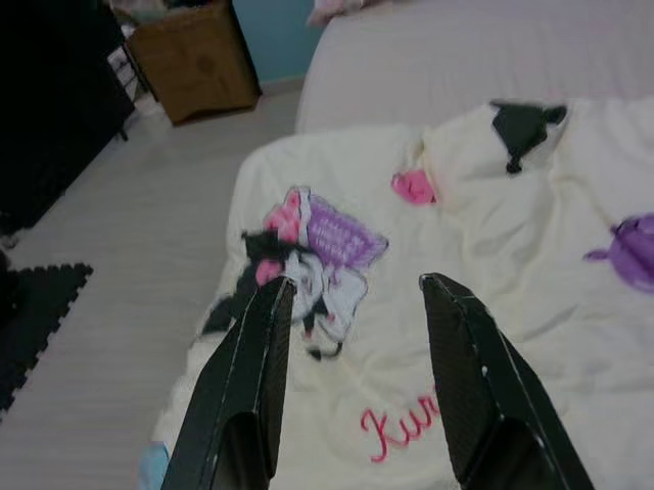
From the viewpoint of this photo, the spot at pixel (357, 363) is 0.436 m away.
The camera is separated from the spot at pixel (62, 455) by 0.892 m.
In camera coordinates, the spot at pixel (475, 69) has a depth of 0.829 m.
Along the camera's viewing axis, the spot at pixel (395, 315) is 0.458 m out.
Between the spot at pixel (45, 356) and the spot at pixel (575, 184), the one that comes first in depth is the spot at pixel (575, 184).
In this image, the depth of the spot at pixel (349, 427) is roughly 0.398 m.
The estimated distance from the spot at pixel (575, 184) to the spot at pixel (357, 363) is 0.345 m.
